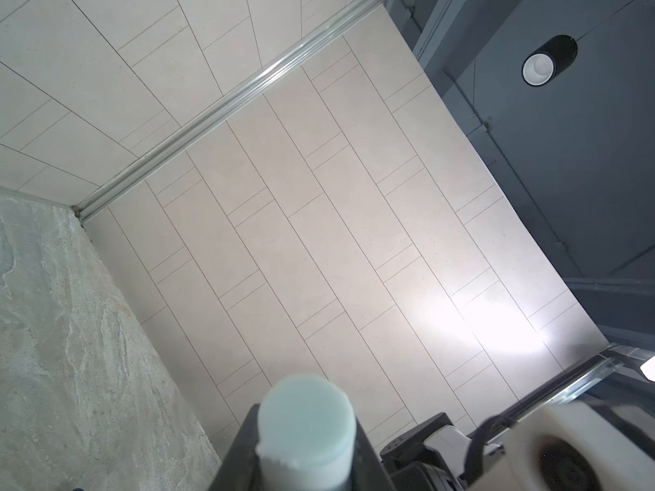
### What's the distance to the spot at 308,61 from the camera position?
~30.0 inches

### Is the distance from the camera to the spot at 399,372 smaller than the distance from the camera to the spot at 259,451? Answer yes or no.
no

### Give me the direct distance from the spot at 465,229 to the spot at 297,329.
~20.0 inches

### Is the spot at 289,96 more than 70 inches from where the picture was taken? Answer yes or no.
no

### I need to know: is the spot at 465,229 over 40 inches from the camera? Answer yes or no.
no

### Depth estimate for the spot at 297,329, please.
~27.9 inches

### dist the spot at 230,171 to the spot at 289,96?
~9.7 inches

